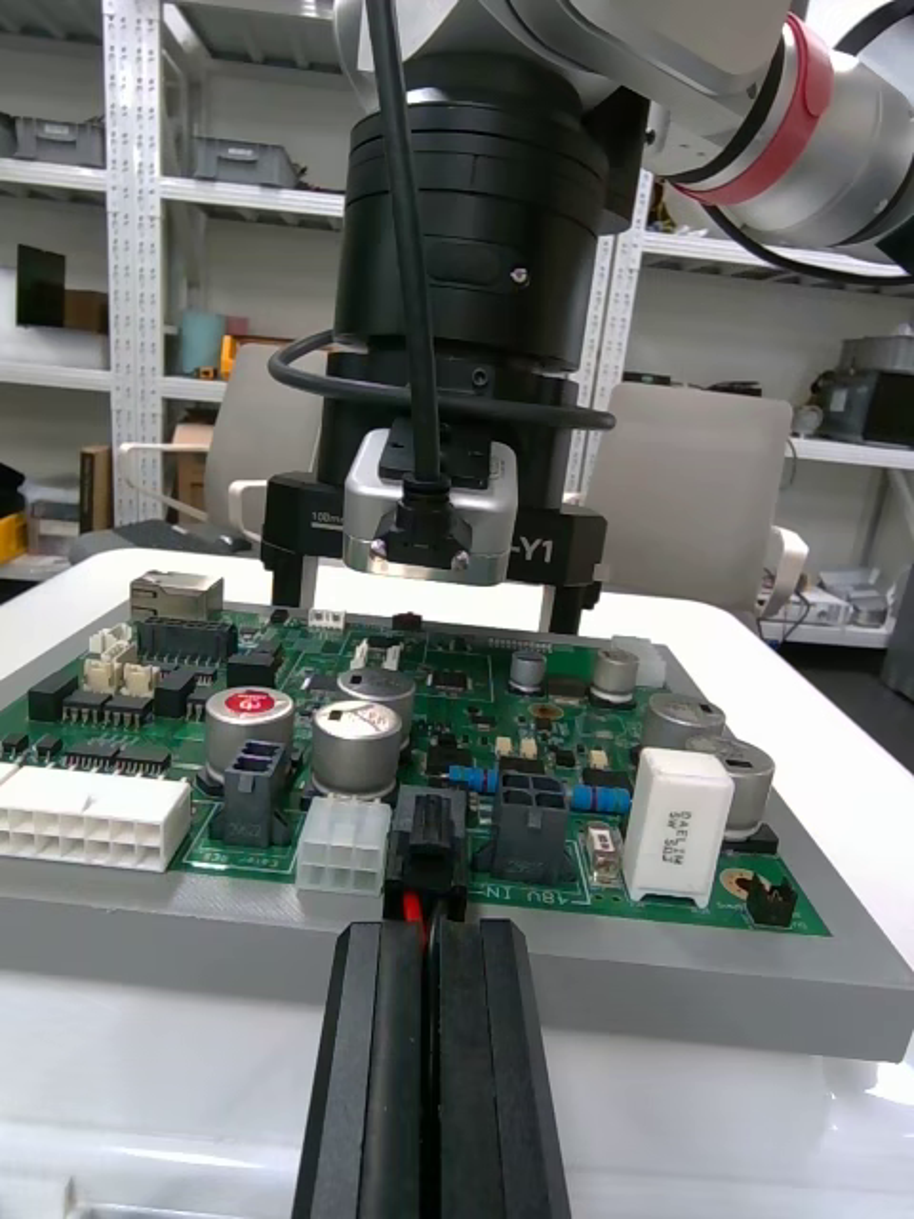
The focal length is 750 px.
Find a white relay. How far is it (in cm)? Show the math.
Pixel: (676, 821)
Opposite edges: (663, 897), (691, 751)
Size in the image = √((691 − 663)² + (897 − 751)²) = 149 px
Real size ≈ 2.6 cm
Distance = focal length × real size ÷ size in the image = 750 × 2.6 ÷ 149 = 13.1 cm
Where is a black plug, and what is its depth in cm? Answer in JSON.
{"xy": [429, 850], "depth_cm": 12.3}
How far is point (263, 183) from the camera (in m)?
2.14
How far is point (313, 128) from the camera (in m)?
2.52
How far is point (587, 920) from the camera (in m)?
0.12
